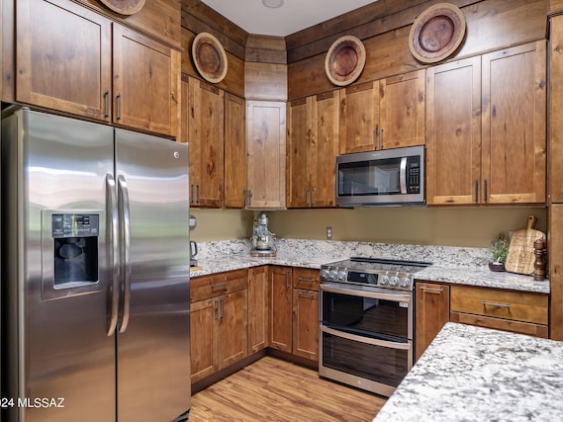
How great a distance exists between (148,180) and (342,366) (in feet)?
6.32

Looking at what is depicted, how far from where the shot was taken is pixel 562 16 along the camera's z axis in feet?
6.24

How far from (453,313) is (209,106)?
95.1 inches

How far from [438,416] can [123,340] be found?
1.70 metres

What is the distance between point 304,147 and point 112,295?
2050 mm

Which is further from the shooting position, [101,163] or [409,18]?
[409,18]

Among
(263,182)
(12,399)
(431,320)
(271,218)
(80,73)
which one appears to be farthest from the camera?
(271,218)

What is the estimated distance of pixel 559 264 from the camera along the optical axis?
1905 mm

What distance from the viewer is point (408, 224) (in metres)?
3.01

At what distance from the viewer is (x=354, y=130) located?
2.95 meters

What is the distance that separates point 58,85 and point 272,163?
1.83 metres

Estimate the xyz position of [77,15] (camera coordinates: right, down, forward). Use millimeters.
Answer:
(-1076, -1036, 1906)

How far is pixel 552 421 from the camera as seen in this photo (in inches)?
24.3

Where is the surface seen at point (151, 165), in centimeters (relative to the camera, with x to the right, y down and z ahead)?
(-73, -26, 203)

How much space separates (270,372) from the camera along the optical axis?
2888mm

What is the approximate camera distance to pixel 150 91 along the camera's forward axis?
89.5 inches

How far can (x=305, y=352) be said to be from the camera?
289 centimetres

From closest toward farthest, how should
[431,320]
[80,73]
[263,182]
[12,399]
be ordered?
[12,399], [80,73], [431,320], [263,182]

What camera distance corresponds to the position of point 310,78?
3.22 m

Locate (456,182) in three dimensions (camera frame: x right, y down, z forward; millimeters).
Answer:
(1254, -205, 2475)

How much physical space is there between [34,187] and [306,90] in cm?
235

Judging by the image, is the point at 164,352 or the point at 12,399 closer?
the point at 12,399

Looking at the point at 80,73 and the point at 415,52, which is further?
the point at 415,52
